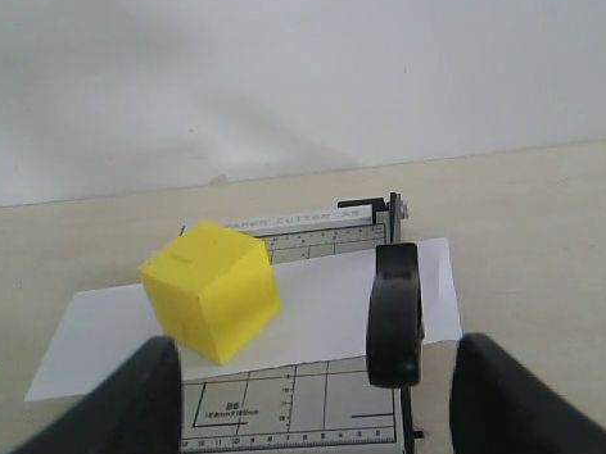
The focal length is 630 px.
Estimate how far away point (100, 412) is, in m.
0.09
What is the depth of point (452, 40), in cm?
57.5
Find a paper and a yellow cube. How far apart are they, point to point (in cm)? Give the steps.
Paper: pixel (319, 326), depth ~ 42.2 cm
Yellow cube: pixel (211, 289), depth ~ 38.3 cm
Offset across the image ~ 7.2 cm
Depth offset = 42.2 - 38.3 = 3.9 cm
Total distance = sqrt(offset across the image**2 + depth offset**2) = sqrt(7.2**2 + 3.9**2) = 8.2 cm
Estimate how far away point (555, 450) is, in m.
0.08
